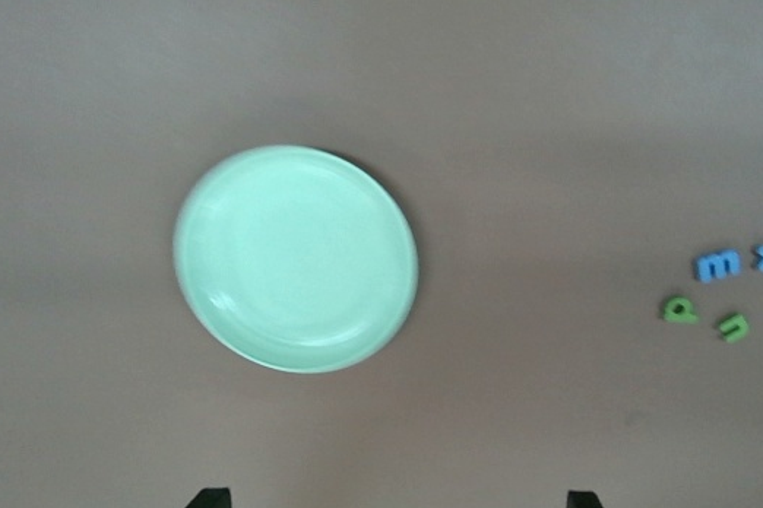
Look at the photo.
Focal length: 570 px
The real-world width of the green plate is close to 203 mm.
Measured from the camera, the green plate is 501 mm away.
